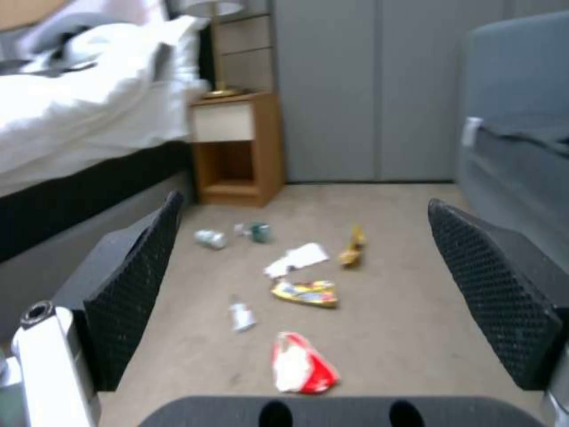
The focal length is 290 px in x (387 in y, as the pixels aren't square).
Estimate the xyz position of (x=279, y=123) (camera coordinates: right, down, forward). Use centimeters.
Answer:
(-3.4, -38.5, 163.7)

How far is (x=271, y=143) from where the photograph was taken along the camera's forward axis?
154.5cm

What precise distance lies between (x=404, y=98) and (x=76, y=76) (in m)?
1.413

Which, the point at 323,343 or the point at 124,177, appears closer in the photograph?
the point at 323,343

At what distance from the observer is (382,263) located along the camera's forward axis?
96.4cm

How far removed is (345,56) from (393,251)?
863 millimetres

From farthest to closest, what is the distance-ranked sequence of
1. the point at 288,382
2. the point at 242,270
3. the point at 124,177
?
1. the point at 124,177
2. the point at 242,270
3. the point at 288,382

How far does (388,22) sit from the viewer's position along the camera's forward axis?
1.418m

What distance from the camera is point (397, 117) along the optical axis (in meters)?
1.522

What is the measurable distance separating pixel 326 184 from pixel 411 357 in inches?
44.72

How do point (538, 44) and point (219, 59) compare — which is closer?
point (538, 44)

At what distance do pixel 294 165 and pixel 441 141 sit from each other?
2.608ft

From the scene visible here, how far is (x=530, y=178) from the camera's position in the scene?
697 millimetres

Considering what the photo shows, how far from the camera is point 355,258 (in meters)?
0.985

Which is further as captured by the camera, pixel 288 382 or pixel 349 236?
pixel 349 236

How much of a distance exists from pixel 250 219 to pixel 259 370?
77.9 centimetres

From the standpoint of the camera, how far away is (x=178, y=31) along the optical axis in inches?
59.27

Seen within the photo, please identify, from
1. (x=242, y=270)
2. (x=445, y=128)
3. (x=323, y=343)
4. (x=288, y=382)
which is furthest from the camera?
(x=445, y=128)

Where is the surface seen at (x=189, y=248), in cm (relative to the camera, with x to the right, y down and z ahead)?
(-39.5, 10.4, 119.4)

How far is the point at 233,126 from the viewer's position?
140.2cm

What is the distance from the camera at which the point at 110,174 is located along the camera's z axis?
1.076 m

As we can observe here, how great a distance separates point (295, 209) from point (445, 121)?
836mm

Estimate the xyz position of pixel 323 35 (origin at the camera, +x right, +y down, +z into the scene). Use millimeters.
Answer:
(199, -695, 1503)
